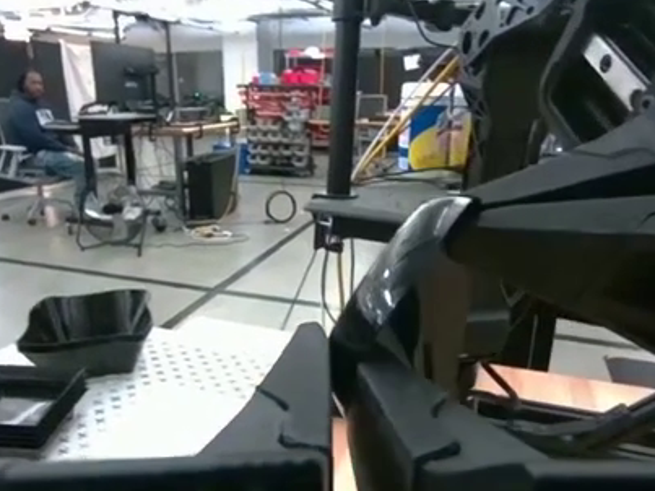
depth offset point (150,378) relative to the glossy black mini plate at (397,288): 27 cm.
deeper of point (434,153) and point (373,382): Point (434,153).
Euclidean the glossy black mini plate at (397,288)–point (652,195): 7 cm.
point (405,415) distance from lens: 7 cm.
3D distance between point (434,153) and point (373,382): 115 cm.
point (652,195) vs point (203,25) nearer camera: Point (652,195).
point (2,43) depth (from camera): 457 cm.
